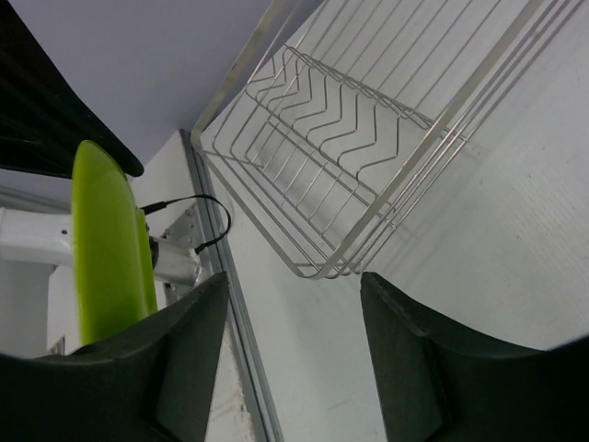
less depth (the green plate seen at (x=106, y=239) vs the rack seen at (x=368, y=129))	green plate
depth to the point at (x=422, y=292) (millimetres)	357
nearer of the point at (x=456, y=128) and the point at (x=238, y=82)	point at (x=456, y=128)
